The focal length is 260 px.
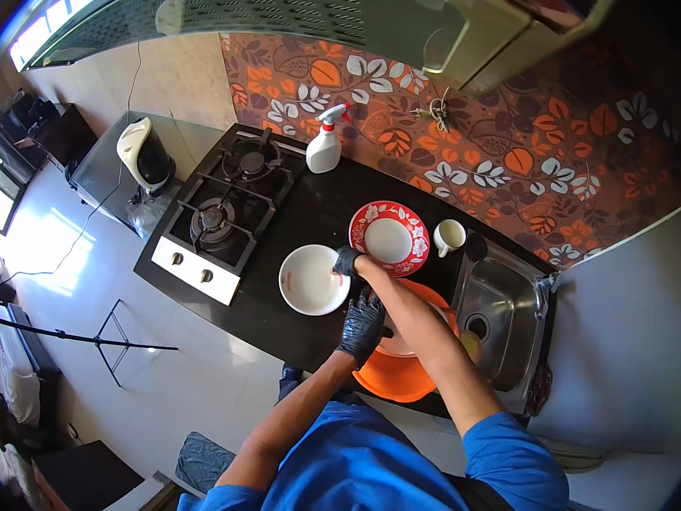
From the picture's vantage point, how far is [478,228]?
80.5 centimetres

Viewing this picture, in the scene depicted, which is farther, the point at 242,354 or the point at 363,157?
the point at 242,354

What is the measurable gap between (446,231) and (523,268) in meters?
0.34

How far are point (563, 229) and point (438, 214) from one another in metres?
0.45

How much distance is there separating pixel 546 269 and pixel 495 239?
0.29 m

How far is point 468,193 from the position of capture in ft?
2.33

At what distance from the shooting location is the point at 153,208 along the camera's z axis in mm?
1258

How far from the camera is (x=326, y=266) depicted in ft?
2.00

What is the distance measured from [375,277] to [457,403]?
0.27m

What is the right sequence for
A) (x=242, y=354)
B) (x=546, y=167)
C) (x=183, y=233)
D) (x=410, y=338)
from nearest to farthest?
(x=410, y=338), (x=546, y=167), (x=183, y=233), (x=242, y=354)

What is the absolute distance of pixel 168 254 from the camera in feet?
2.04

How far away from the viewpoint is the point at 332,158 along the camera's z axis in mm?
738

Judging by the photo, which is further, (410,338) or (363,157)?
(363,157)

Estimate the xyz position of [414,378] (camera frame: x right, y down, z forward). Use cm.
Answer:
(17.5, 28.7, 55.1)

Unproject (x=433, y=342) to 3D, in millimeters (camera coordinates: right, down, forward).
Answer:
(135, 126, 350)

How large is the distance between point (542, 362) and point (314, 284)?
783mm

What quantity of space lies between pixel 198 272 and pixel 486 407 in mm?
692

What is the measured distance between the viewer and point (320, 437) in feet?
1.21

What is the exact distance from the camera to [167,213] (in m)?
0.67

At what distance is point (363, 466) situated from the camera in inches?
10.26

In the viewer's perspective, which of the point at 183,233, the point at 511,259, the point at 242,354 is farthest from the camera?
the point at 242,354

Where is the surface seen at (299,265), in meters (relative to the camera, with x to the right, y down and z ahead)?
(-0.095, 0.023, 0.602)
